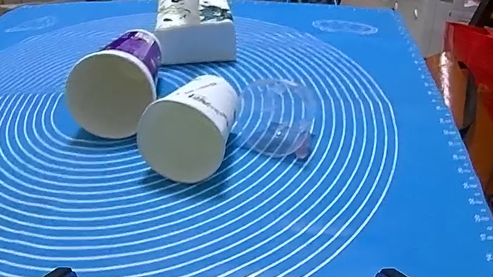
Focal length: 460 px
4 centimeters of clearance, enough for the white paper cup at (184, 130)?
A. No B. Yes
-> A
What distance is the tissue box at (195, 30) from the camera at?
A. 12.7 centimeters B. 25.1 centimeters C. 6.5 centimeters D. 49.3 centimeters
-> D
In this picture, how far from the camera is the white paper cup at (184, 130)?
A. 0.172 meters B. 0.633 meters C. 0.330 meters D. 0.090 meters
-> C
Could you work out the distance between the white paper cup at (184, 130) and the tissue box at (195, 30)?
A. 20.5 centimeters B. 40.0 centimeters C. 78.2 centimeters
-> A
